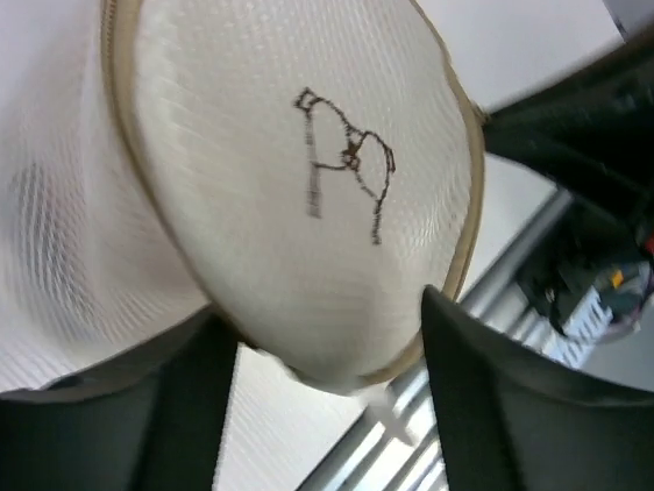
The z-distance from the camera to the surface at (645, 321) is 48.3 cm.
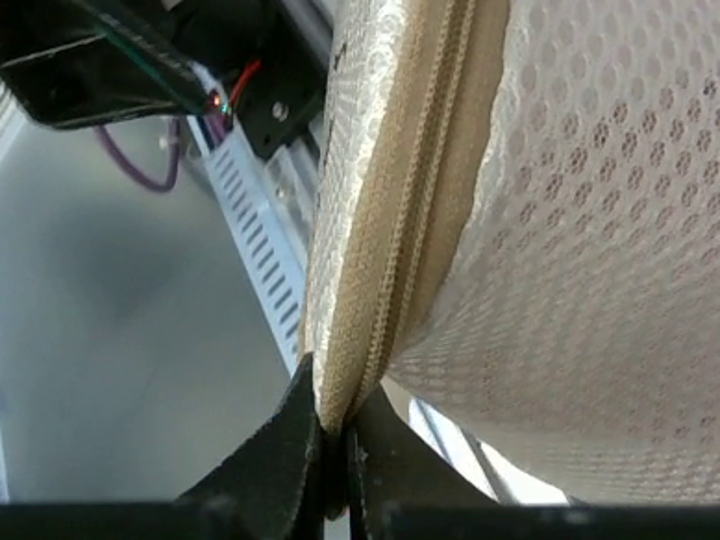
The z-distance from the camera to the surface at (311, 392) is 11.7 cm.
